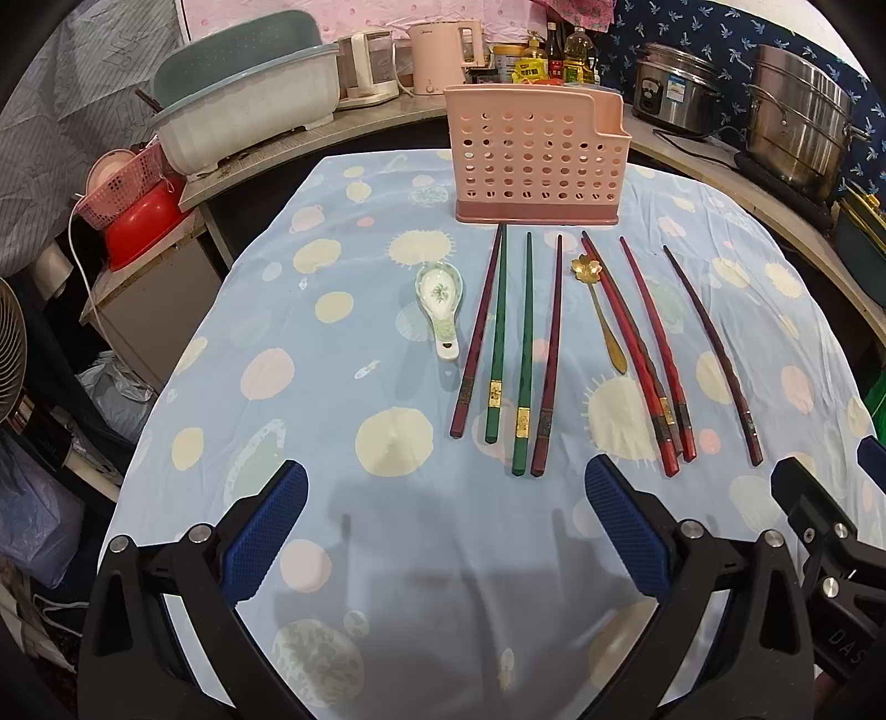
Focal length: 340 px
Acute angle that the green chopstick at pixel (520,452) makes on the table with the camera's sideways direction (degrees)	79 degrees
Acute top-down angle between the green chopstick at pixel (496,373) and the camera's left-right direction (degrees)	81 degrees
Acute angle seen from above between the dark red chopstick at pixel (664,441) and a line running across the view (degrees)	81 degrees
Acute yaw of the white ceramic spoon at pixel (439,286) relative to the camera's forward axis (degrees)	5 degrees
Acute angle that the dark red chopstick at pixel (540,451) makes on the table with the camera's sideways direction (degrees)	74 degrees
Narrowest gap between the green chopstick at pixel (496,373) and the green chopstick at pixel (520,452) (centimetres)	1.0 centimetres
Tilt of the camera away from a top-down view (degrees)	39 degrees
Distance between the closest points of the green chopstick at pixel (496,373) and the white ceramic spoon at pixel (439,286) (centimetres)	2.4 centimetres
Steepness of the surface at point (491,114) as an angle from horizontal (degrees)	85 degrees
